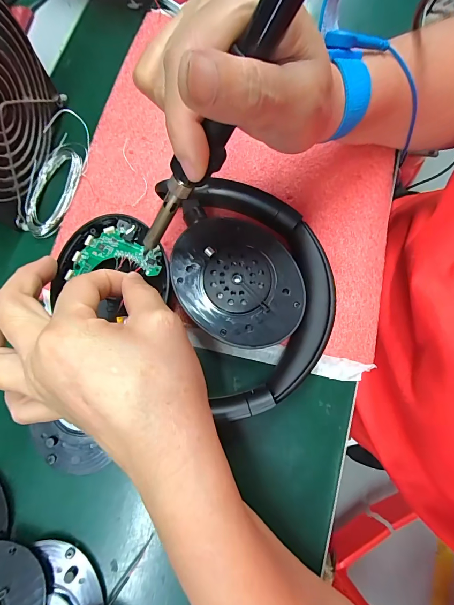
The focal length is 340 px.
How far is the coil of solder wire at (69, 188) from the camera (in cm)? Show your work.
Edge pixels: (73, 148), (32, 234)
Actual size ≈ 7.1 cm
Size in the image = √((73 - 32)² + (234 - 148)²) = 95 px
Depth = focal length · actual size / size in the image = 340 · 7.1 / 95 = 25.4 cm
